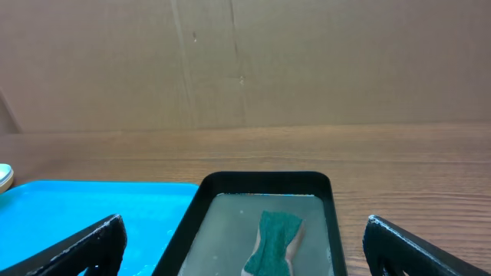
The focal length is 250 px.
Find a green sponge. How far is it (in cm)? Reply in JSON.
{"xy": [280, 231], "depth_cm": 29.2}
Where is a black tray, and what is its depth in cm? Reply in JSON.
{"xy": [224, 182], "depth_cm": 40.1}
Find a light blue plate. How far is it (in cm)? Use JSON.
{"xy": [50, 208], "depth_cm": 43.4}
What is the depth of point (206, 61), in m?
0.607
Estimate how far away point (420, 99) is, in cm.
54.0
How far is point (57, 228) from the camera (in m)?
0.383
